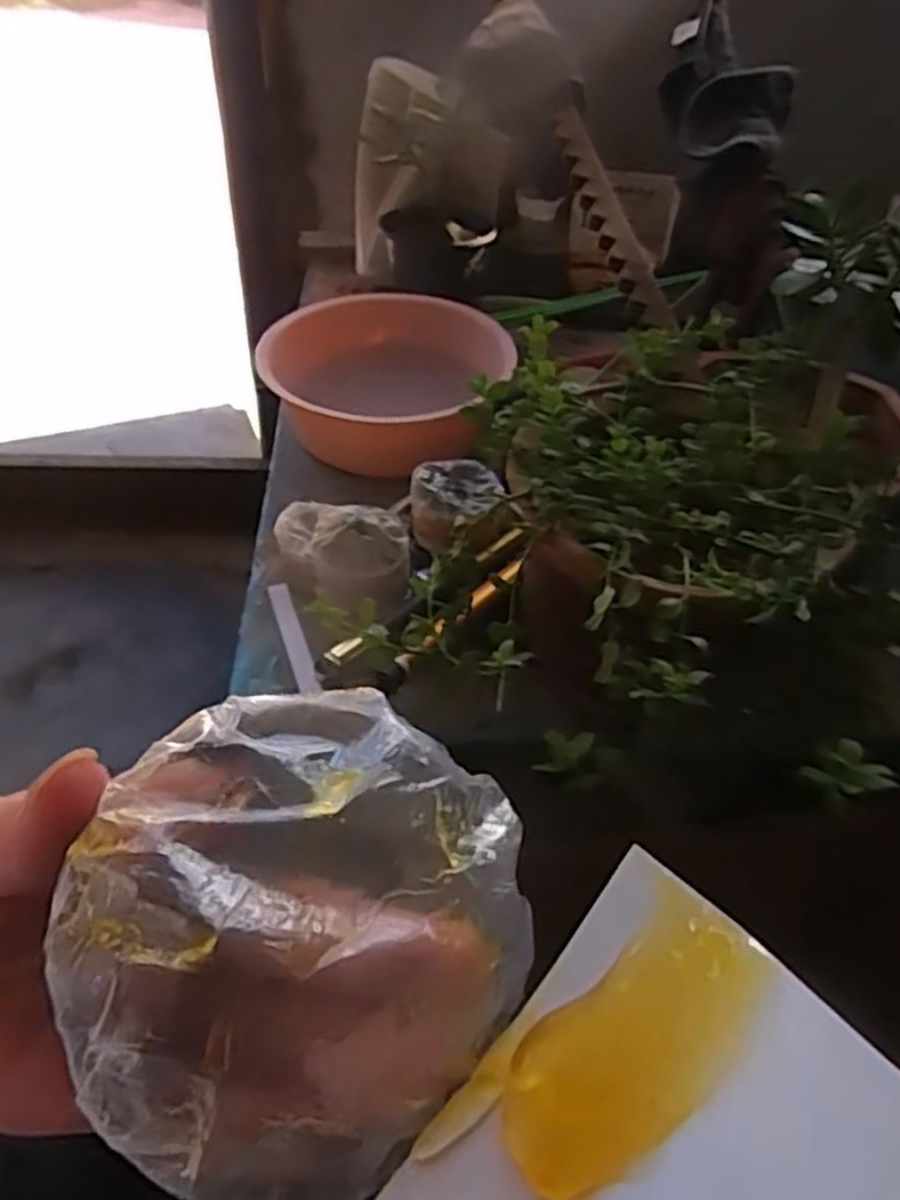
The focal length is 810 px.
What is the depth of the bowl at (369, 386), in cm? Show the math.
Edge pixels: (253, 362), (517, 362)
Actual size ≈ 32.0 cm
Size in pixels = 517 - 253 = 264 px
Distance = focal length × actual size / size in pixels = 810 × 32.0 / 264 = 98.2 cm
